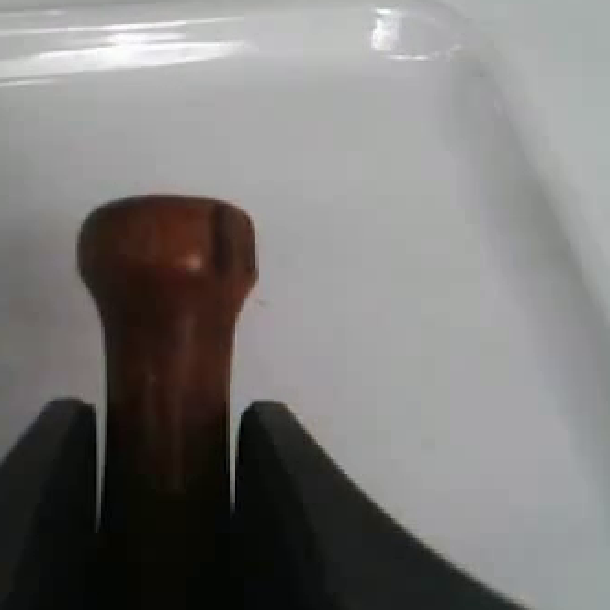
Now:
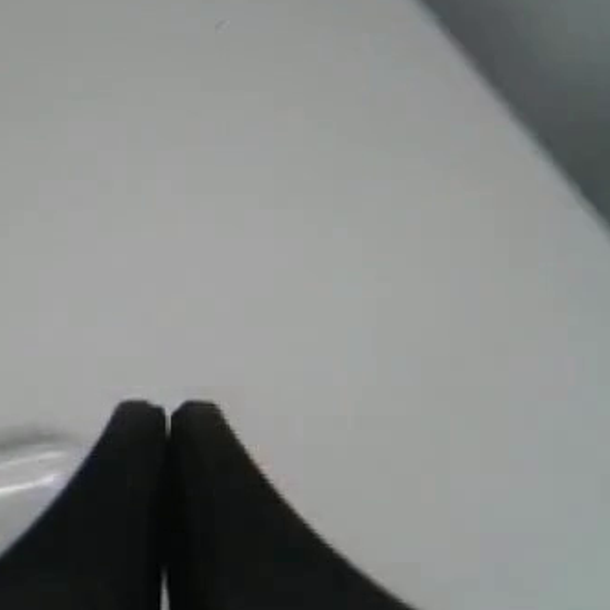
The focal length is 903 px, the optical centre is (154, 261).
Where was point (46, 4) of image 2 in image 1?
out of view
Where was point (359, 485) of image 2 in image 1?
out of view
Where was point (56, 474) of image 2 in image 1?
[394, 45]
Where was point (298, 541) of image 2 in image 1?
on the gripper
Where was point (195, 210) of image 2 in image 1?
out of view
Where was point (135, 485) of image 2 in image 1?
on the gripper
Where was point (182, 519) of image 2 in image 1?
on the gripper
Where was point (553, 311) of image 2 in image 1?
out of view
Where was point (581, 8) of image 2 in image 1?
out of view
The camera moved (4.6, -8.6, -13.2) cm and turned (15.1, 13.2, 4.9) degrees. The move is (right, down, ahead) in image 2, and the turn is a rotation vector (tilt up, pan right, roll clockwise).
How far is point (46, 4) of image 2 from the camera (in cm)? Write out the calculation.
Match in image 1: out of view, so can't triangulate
Depth by eye ≈ 60.6 cm
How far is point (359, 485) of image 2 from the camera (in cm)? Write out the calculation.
Match in image 1: out of view, so can't triangulate
Depth by eye ≈ 43.4 cm
